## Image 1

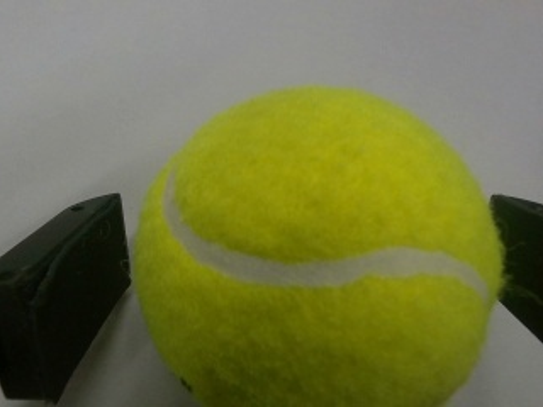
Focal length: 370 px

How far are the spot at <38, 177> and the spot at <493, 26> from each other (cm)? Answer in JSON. {"answer_cm": 22.9}
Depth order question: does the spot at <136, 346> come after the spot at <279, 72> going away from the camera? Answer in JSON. {"answer": false}
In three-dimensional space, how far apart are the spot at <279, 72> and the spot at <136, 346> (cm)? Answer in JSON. {"answer_cm": 11.4}
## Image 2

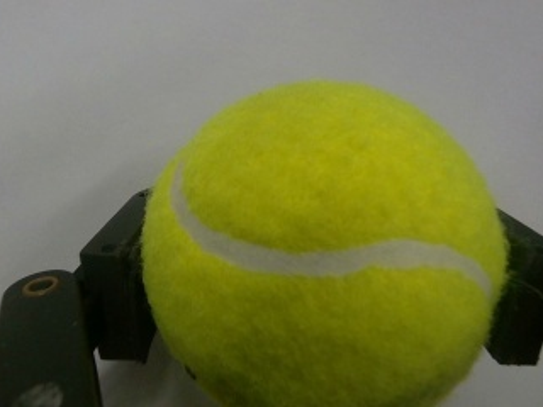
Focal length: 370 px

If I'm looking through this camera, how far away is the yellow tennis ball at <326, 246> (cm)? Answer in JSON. {"answer_cm": 5.0}
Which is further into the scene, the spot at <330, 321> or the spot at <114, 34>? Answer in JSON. {"answer": "spot at <114, 34>"}
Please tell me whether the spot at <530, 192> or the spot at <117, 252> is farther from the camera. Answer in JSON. {"answer": "spot at <530, 192>"}
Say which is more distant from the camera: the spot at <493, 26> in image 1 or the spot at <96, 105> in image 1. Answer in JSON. {"answer": "spot at <493, 26> in image 1"}
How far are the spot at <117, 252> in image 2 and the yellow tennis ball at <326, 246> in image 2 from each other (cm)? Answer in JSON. {"answer_cm": 4.3}
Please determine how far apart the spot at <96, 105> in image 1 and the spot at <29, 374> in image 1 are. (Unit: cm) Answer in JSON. {"answer_cm": 9.3}
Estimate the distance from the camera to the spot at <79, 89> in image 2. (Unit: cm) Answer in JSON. {"answer_cm": 13.0}
